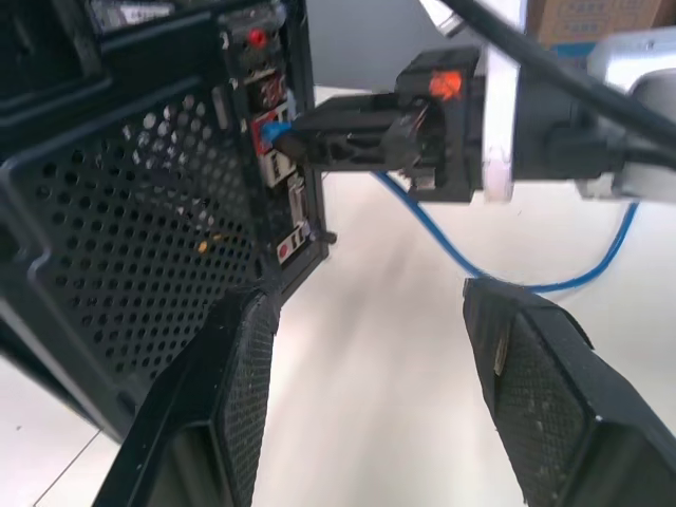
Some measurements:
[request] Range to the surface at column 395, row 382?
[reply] 240 mm.
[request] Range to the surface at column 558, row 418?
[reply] 62 mm.
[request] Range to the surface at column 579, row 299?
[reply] 277 mm.
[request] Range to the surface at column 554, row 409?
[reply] 63 mm.
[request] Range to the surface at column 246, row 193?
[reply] 223 mm.
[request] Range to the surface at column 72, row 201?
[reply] 142 mm.
